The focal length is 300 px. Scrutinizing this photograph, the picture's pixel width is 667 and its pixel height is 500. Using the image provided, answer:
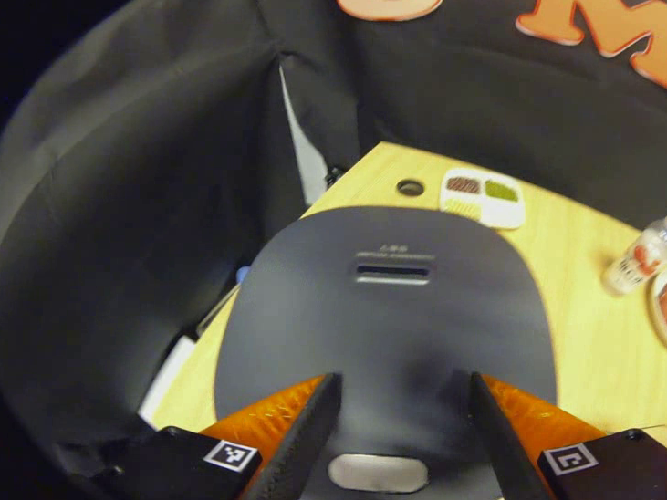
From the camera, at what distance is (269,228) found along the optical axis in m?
1.15

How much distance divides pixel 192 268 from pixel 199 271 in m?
0.04

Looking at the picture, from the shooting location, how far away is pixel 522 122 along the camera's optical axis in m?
0.44

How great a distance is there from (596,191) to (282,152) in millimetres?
981

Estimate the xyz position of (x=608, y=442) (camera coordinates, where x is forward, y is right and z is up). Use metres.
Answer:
(0.039, 0.080, -0.069)

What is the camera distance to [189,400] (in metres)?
0.35

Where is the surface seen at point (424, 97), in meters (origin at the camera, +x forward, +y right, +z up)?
(0.579, 0.190, 0.417)

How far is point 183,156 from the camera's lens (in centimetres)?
66.4

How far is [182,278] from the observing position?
2.740 feet

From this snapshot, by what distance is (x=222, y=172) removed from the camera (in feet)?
2.69

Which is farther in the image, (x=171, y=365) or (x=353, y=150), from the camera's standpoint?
(x=353, y=150)

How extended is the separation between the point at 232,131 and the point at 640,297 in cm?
109.4

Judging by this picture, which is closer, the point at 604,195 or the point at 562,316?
the point at 562,316

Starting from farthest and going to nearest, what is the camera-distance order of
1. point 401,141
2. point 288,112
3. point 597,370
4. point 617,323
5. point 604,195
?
1. point 288,112
2. point 401,141
3. point 604,195
4. point 617,323
5. point 597,370

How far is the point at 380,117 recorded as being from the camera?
0.74 metres

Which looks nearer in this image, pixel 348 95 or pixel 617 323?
pixel 617 323

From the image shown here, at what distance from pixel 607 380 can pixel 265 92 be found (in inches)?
44.70

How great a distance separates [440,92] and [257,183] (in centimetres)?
67.5

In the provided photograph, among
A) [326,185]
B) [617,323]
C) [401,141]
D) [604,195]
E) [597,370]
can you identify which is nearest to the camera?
[597,370]

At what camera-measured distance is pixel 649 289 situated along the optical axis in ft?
0.98

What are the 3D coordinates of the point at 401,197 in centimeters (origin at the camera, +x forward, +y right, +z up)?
(57.1, 13.3, 12.2)

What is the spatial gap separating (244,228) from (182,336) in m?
0.48

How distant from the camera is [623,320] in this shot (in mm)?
287
